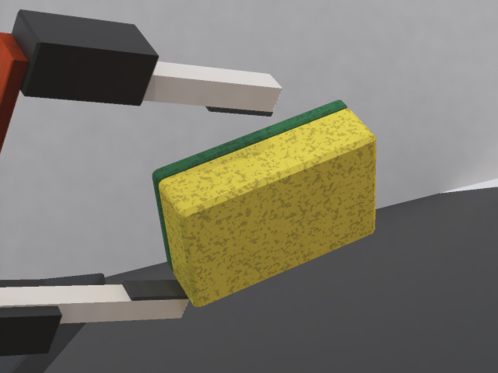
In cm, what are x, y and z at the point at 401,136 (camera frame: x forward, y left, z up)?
(440.3, -61.9, 20.3)

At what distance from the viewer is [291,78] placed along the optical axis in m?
4.209

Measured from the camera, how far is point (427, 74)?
14.420 feet

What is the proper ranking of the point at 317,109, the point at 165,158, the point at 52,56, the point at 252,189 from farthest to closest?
the point at 165,158
the point at 317,109
the point at 252,189
the point at 52,56

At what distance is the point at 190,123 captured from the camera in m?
4.107

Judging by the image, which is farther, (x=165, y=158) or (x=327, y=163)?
(x=165, y=158)

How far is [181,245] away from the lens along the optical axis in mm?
448

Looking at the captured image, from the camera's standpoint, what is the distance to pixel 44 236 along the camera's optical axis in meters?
3.997

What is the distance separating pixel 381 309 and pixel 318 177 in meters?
2.883

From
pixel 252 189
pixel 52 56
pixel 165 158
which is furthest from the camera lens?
pixel 165 158

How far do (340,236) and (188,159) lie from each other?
3.16 inches

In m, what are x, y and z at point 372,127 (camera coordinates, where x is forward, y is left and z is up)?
(4.354, -0.493, 0.238)

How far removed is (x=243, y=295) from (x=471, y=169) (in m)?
1.379

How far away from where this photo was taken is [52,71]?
0.365 meters

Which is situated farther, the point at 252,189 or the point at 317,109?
the point at 317,109

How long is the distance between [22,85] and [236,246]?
5.10 inches

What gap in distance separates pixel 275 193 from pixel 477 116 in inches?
164.16

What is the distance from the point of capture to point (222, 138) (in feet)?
13.640

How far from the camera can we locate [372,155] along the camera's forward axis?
461 millimetres

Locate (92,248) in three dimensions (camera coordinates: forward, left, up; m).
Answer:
(4.064, 0.582, -0.231)

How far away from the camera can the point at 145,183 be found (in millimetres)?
4089

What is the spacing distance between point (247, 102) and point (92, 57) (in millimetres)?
76
